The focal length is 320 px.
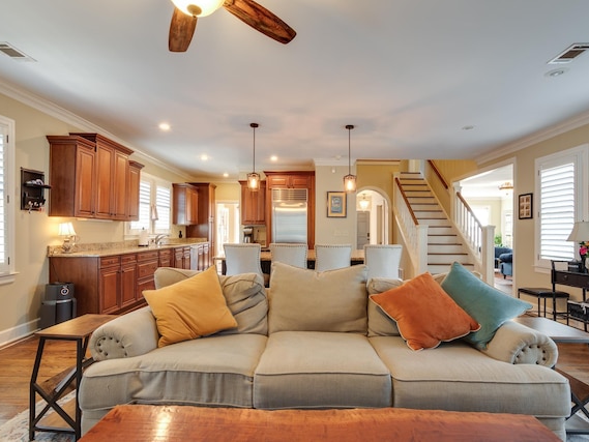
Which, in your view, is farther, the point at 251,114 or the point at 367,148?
the point at 367,148

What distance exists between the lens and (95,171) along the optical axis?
4400mm

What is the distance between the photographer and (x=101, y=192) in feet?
15.0

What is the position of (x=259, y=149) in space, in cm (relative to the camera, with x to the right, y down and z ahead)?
(-65, -133, 599)

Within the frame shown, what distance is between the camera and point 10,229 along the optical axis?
3.45 metres

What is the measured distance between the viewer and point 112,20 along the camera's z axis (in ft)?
7.53

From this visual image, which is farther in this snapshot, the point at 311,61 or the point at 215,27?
the point at 311,61

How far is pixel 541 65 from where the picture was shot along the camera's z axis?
2.83 meters

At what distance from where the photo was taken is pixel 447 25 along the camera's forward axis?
228 cm

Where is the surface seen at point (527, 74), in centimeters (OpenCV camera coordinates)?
(219, -138, 298)

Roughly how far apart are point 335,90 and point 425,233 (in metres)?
3.53

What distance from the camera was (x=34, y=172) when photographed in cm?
377

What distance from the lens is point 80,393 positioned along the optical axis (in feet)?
5.53

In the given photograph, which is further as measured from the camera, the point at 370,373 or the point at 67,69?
the point at 67,69

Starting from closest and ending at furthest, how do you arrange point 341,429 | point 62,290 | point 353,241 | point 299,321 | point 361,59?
point 341,429 → point 299,321 → point 361,59 → point 62,290 → point 353,241

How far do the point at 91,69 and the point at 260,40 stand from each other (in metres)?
1.71

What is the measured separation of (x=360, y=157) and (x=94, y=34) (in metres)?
5.08

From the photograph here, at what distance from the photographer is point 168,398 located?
5.56ft

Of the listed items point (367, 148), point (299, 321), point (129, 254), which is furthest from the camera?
point (367, 148)

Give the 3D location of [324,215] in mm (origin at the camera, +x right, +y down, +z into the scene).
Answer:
(652, -112, 6895)

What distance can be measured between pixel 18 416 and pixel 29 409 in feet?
0.43

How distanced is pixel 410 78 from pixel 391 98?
494mm

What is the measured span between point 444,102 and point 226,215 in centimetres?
825
